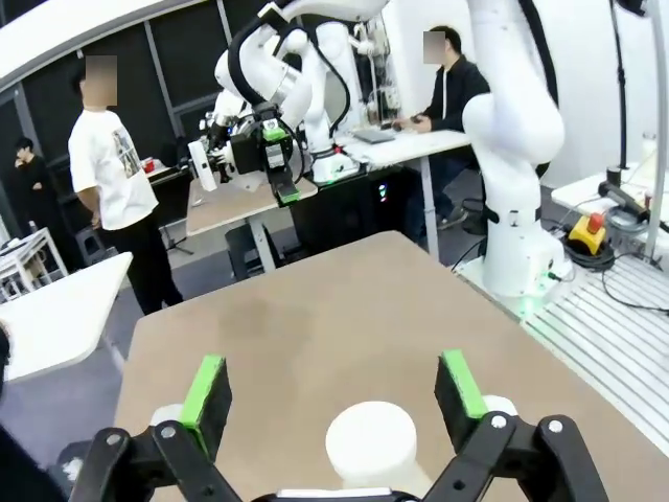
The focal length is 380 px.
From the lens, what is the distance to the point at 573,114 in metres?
2.23

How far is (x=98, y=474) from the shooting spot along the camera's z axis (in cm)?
7.2

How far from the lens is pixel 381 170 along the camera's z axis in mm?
2598

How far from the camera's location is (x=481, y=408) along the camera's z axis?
10.3 cm

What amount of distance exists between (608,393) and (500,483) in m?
0.33

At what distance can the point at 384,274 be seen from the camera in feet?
2.21

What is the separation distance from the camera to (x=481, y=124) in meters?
0.63

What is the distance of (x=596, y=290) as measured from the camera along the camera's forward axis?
670 millimetres

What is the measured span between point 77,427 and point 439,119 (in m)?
2.76

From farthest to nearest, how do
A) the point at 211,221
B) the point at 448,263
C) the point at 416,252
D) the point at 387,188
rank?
the point at 387,188, the point at 448,263, the point at 211,221, the point at 416,252

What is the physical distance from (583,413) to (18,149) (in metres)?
4.91

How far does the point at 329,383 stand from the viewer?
1.534ft

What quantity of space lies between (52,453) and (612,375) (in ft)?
7.69

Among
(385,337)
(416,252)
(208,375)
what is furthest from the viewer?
(416,252)

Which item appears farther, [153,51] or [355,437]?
[153,51]

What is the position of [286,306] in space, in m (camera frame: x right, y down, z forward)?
(-0.080, 0.086, 0.648)

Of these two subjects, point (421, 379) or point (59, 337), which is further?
point (59, 337)

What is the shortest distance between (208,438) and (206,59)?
14.573 ft

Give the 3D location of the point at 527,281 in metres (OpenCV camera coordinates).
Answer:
(0.389, 0.049, 0.689)

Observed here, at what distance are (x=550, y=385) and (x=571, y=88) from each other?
2667mm

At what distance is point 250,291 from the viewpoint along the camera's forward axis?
2.388ft

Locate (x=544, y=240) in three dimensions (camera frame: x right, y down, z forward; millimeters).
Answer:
(440, -36, 705)

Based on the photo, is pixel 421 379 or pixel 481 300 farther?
pixel 481 300
